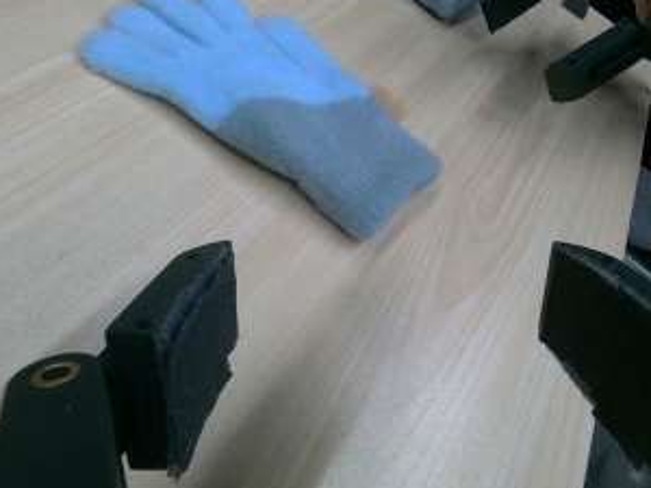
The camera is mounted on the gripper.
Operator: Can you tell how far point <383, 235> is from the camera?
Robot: 6.9 inches
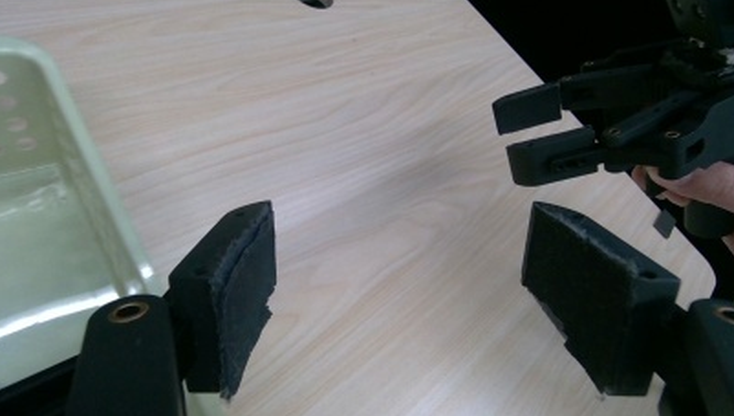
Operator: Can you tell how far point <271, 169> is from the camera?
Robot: 11.8 inches
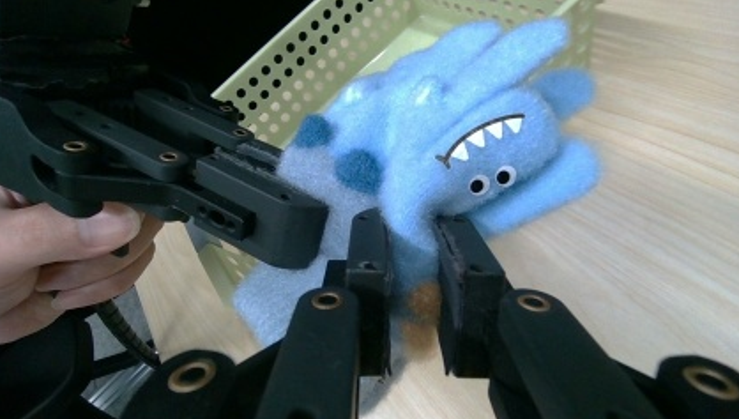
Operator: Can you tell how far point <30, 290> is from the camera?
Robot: 6.0 inches
